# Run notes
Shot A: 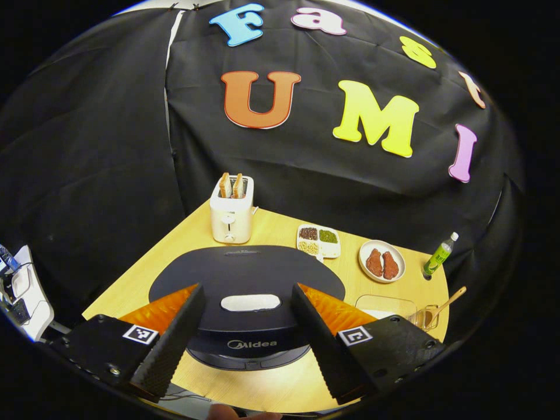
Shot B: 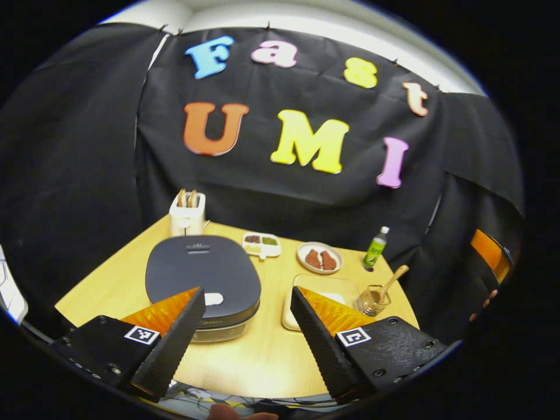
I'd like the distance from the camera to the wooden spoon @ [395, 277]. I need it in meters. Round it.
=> 0.41 m
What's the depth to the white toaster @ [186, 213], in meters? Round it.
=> 0.53 m
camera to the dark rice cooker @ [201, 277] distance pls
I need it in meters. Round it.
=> 0.27 m
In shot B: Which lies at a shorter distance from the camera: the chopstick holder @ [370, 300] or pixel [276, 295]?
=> The chopstick holder @ [370, 300]
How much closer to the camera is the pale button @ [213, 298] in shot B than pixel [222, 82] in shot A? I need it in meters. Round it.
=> 0.35 m
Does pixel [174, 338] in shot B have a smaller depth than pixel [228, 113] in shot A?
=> Yes
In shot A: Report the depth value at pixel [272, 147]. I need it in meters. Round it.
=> 0.69 m
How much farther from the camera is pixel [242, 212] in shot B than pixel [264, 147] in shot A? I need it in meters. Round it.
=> 0.18 m
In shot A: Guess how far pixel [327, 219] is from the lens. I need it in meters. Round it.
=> 0.78 m
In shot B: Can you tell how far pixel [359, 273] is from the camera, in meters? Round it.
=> 0.64 m
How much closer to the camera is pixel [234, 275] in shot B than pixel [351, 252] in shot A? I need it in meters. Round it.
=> 0.27 m
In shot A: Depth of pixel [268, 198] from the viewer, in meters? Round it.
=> 0.78 m
